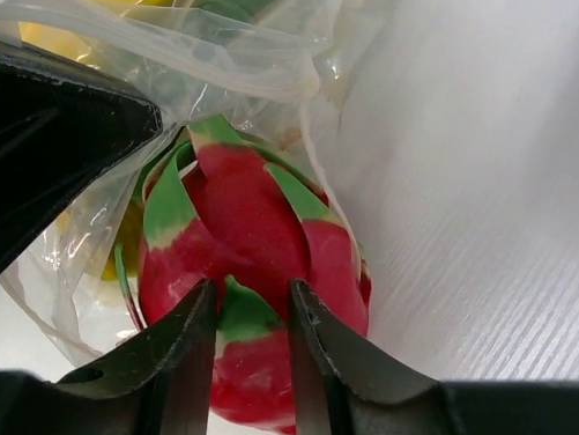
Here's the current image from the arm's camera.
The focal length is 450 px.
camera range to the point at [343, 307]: 15.7 centimeters
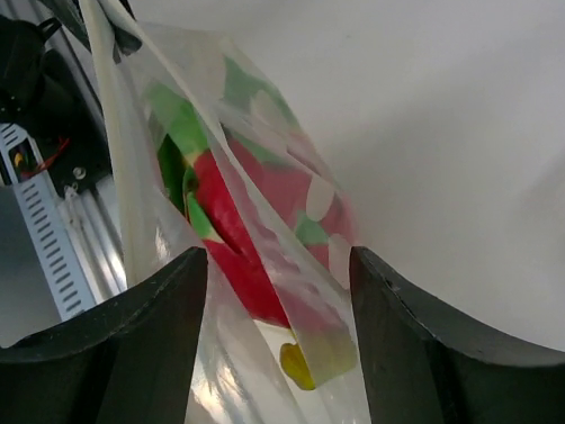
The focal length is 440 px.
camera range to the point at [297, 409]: 36.6 centimeters
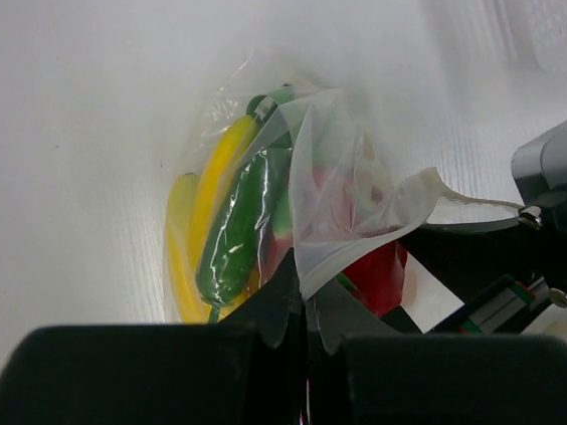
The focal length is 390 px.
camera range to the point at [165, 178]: 32.0 centimeters
